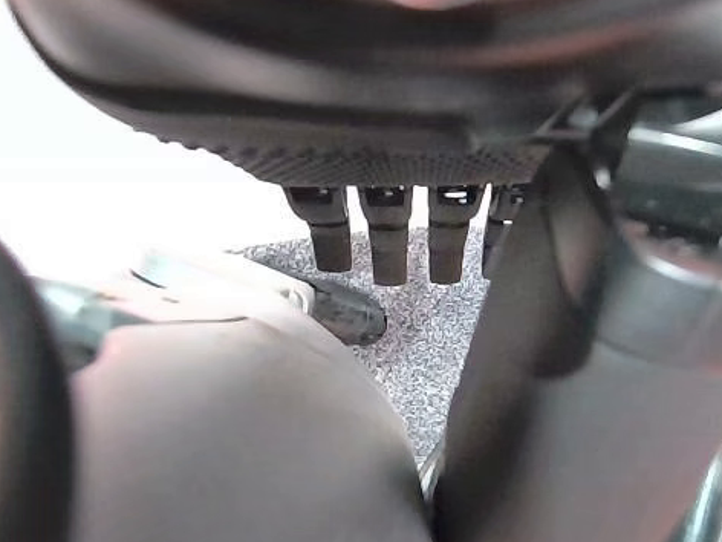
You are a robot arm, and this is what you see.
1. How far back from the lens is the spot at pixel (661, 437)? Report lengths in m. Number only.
0.064
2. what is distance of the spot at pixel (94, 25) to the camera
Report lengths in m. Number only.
0.054
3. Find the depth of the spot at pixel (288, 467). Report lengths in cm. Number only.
8.2
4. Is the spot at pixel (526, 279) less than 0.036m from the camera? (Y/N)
N
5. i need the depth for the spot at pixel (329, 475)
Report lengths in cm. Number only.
8.4
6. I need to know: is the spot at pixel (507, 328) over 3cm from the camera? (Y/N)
Y
